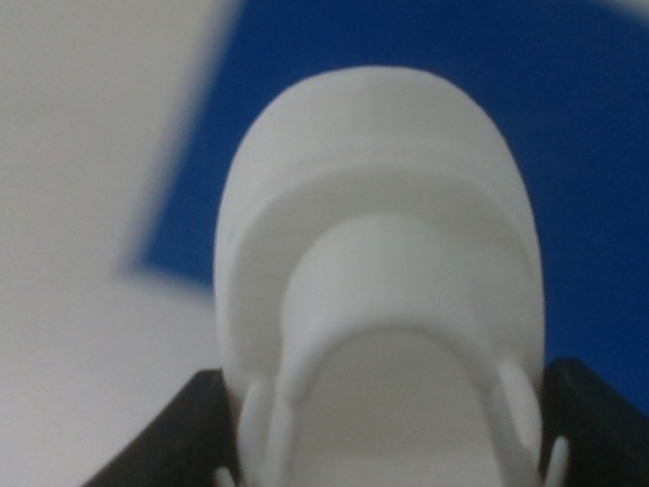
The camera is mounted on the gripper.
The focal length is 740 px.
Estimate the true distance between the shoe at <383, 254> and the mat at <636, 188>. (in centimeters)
Approx. 9.4 centimeters
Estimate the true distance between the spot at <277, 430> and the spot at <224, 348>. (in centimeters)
Approx. 2.3 centimeters
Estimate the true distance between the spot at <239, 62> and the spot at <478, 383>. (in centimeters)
Approx. 10.0 centimeters
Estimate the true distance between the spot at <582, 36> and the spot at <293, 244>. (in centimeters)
Approx. 9.1 centimeters
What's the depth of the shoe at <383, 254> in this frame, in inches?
Approx. 5.1 inches
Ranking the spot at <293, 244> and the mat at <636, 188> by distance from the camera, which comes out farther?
The mat at <636, 188>
